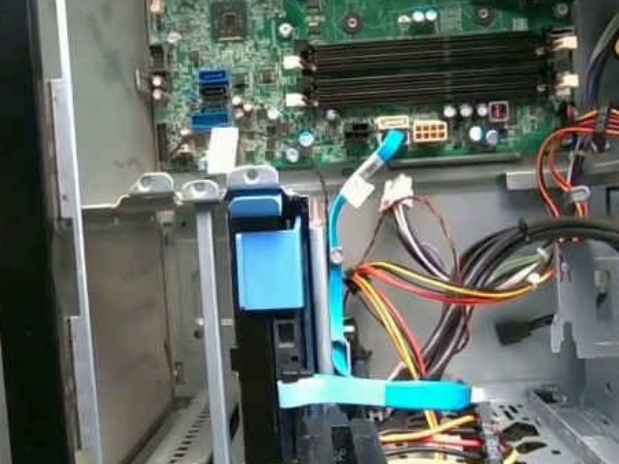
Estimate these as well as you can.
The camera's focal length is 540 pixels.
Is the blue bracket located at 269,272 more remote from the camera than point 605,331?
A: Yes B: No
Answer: B
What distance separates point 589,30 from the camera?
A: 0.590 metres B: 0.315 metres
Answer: B
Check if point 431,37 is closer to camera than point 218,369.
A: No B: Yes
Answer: A
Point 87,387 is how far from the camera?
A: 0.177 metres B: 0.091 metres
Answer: A
